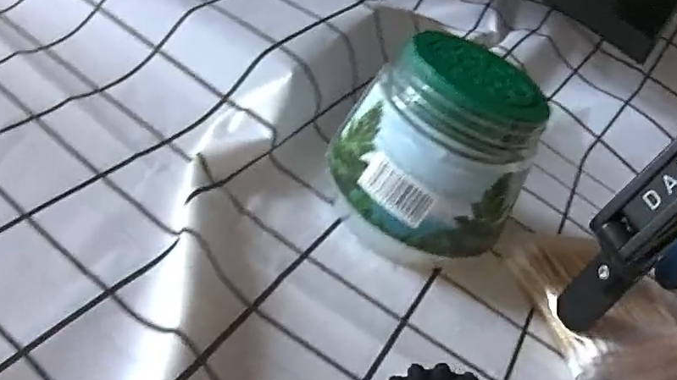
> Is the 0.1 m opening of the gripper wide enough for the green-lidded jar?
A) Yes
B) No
A) Yes
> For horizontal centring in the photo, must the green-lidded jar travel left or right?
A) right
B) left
B) left
